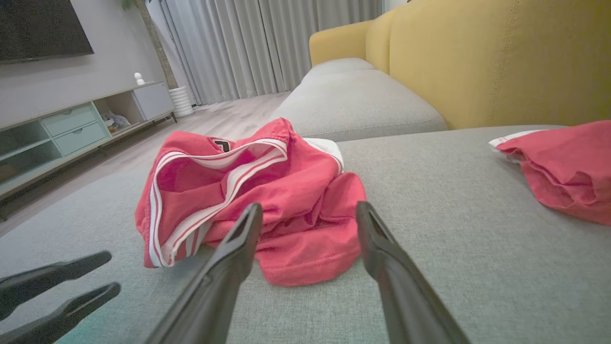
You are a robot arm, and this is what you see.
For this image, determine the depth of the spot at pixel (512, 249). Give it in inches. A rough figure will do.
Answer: ~7 inches
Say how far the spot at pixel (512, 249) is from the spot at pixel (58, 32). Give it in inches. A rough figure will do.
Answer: ~124 inches
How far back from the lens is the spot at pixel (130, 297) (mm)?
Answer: ~212 millimetres
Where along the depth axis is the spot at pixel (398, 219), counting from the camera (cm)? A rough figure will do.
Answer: ~23 centimetres
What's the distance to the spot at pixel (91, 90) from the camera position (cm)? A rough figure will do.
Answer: ~221 centimetres
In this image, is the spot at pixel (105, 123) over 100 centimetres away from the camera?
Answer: yes
